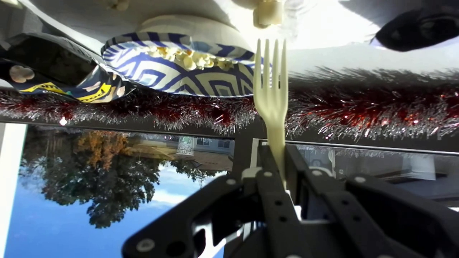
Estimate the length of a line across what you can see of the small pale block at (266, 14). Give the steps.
Actual size ≈ 2.0 cm
Opposite edges: (252, 14), (282, 14)
Size in pixels = 282 - 252 = 30 px
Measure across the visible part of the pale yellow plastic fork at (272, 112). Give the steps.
Actual size ≈ 1.8 cm
Opposite edges: (258, 112), (286, 112)
Size in pixels = 286 - 258 = 28 px
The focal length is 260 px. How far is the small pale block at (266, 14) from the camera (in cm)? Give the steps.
Depth = focal length * actual size / size in pixels = 260 * 2.0 / 30 = 17.3 cm
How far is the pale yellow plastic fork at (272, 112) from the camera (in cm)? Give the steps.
Depth = focal length * actual size / size in pixels = 260 * 1.8 / 28 = 16.7 cm
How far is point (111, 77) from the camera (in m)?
0.30
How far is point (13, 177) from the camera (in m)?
1.40
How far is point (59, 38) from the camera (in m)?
0.24
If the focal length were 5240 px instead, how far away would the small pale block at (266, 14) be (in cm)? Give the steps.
Depth = focal length * actual size / size in pixels = 5240 * 2.0 / 30 = 349.3 cm
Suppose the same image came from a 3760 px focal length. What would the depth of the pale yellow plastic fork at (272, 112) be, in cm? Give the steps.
Depth = focal length * actual size / size in pixels = 3760 * 1.8 / 28 = 241.7 cm
